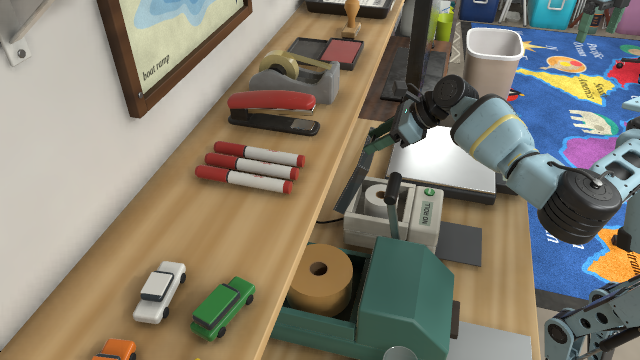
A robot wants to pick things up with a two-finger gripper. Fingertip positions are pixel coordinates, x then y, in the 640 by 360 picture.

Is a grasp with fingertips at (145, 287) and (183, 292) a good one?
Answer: Yes

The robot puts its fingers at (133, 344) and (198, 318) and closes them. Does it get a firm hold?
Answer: No

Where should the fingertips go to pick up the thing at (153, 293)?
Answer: [[125, 294], [198, 295]]

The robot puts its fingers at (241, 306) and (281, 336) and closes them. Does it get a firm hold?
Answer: No

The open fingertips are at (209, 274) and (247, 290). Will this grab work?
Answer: No

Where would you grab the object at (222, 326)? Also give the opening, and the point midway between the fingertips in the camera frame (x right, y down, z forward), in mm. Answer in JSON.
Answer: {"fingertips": [[189, 340], [256, 284]], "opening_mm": 89, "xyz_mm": [-96, 133, 493]}

